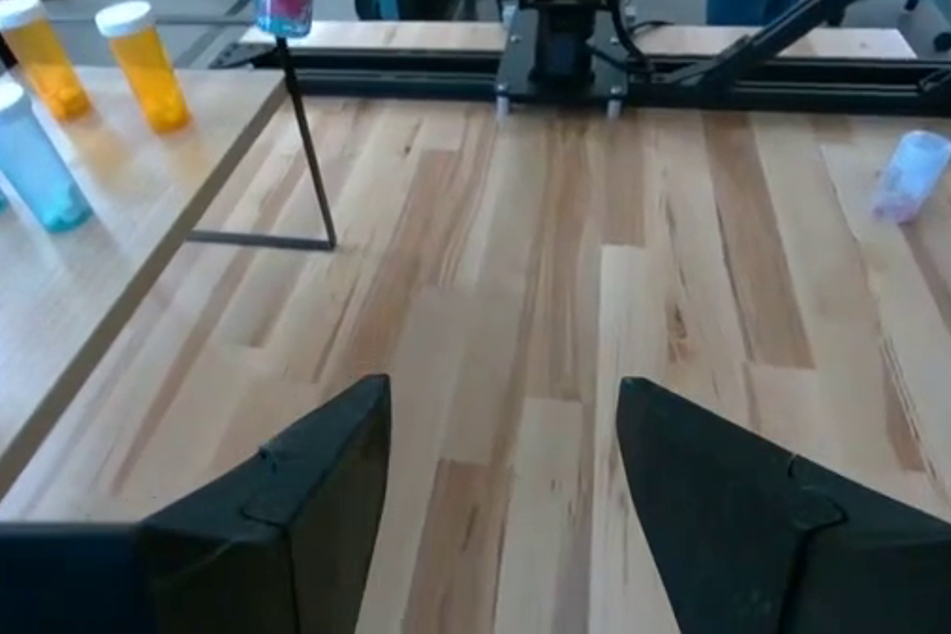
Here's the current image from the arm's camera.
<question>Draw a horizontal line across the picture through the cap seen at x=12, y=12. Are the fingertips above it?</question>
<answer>No.</answer>
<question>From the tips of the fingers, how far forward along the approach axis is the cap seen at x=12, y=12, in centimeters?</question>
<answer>Along where the gripper points, the separation between its tips and the cap seen at x=12, y=12 is 24.8 cm.</answer>
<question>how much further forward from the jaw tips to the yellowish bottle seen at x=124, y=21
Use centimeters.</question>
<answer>In the pointing direction, the distance still to close between the jaws and the yellowish bottle seen at x=124, y=21 is 22.9 cm.</answer>
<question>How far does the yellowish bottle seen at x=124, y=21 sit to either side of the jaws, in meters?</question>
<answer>To line the gripper up with the yellowish bottle seen at x=124, y=21, it needs to move 0.177 m to the left.</answer>
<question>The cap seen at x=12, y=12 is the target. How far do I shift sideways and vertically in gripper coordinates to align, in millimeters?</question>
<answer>The sideways and vertical offset from the gripper's axis to the cap seen at x=12, y=12 is 244 mm to the left and 89 mm up.</answer>
